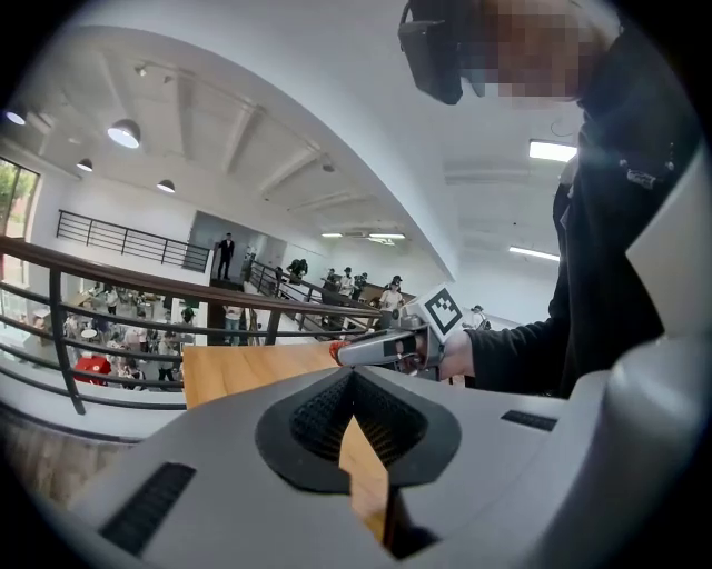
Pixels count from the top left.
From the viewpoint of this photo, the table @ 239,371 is 54 cm away.
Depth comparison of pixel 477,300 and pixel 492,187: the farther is pixel 477,300.
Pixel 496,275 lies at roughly 370 cm from the camera.
